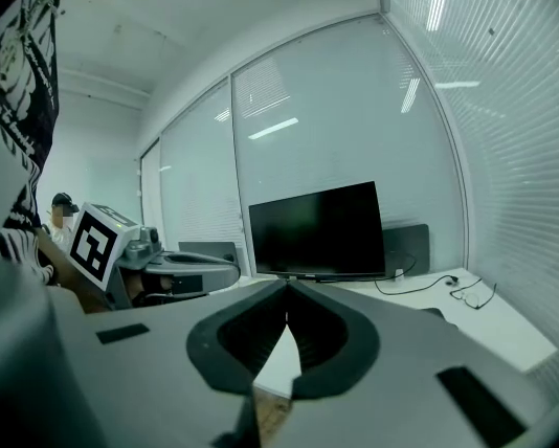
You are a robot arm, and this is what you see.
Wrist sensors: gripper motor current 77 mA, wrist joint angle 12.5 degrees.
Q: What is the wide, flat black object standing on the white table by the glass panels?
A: It is a screen, such as a monitor or TV, and it appears to be switched off.
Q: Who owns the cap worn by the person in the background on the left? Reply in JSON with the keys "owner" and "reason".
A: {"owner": null, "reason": "I can't tell who owns the cap from a photo."}
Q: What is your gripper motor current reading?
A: 77 mA
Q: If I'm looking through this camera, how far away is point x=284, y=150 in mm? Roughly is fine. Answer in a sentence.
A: Point x=284, y=150 appears at a camera distance of 847 mm.
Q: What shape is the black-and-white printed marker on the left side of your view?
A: It is square, though it looks tilted from this angle.
